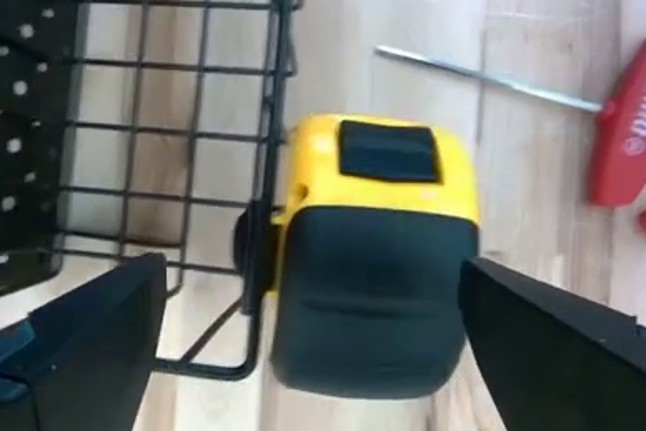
In this wrist-cam shot, is the tape measure at (x=373, y=250) on the left or the right side of the fingers?
=> right
Is the tape measure at (x=373, y=250) beyond where the jaws end up after a 0.77cm advance along their pointing direction?
=> yes
